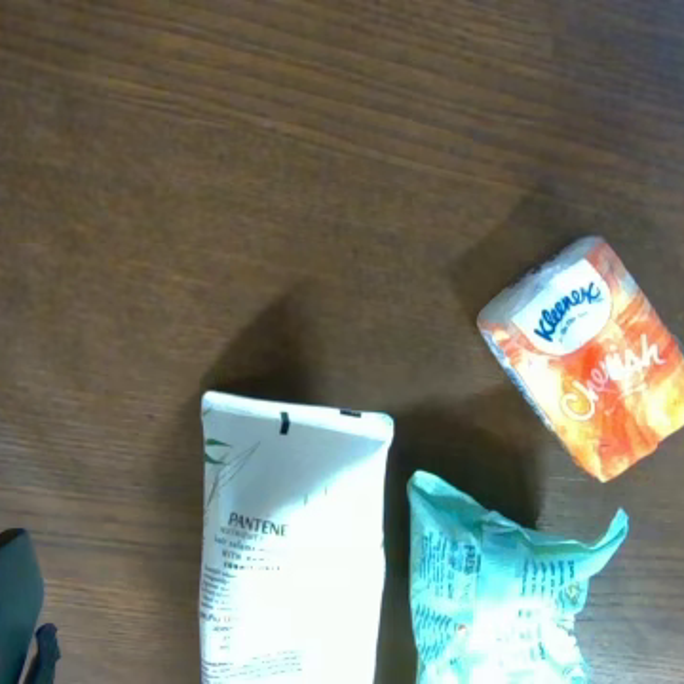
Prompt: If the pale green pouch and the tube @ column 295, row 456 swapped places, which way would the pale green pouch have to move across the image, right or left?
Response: Left.

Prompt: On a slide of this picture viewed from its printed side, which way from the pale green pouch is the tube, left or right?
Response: Left.

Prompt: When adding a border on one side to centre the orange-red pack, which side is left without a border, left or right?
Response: Left.

